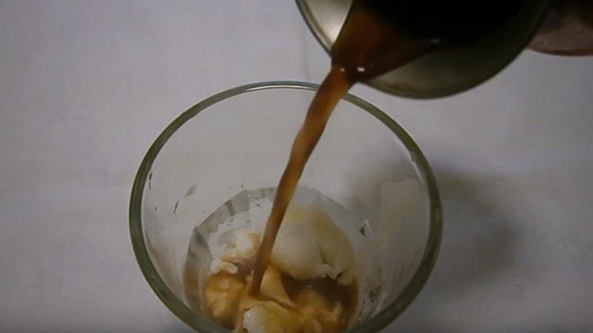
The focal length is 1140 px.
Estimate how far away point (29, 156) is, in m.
0.340
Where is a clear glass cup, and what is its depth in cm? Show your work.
Location: (258, 162)
Endpoints: (137, 174), (440, 207)
Apparent span = sqrt((440 - 137)**2 + (207 - 174)**2) = 305 px
Actual span ~ 8.1 cm
Distance = focal length * actual span / apparent span = 1140 * 8.1 / 305 = 30.3 cm
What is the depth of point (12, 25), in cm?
37.7
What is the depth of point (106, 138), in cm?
34.6
